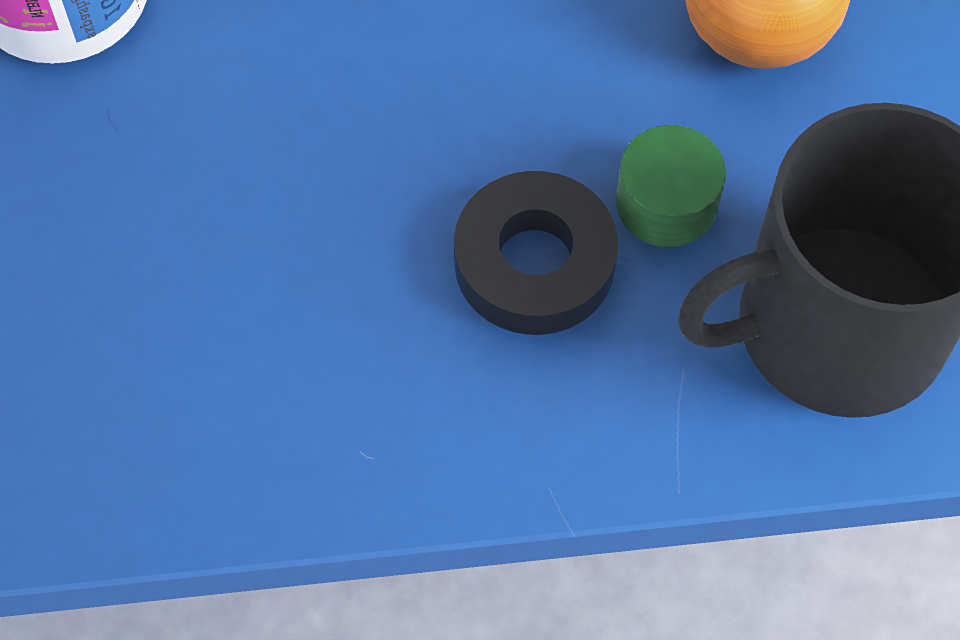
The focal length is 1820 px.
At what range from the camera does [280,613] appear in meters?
1.699

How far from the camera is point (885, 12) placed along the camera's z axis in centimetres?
85.7

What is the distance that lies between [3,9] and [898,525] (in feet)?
3.818

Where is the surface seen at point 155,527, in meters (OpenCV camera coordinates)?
(-0.133, 0.085, 0.747)

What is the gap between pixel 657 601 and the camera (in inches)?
67.11

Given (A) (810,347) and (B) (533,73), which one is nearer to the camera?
(A) (810,347)

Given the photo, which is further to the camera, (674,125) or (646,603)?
(646,603)

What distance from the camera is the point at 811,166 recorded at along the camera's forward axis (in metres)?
0.740

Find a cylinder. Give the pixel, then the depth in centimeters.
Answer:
(670, 185), 78.3 centimeters

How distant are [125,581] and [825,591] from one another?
108.8cm

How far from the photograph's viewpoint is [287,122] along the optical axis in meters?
0.831

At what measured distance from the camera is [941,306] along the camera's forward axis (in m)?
0.677

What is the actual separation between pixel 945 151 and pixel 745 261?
9.7 centimetres

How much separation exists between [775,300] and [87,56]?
33.9 centimetres

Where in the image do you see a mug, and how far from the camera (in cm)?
(865, 241), 80.0 cm

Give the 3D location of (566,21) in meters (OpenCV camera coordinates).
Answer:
(0.041, -0.140, 0.855)

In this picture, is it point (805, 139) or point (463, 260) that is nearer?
point (805, 139)

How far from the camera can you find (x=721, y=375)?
77.7 centimetres

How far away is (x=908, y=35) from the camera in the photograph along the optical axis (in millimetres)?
852
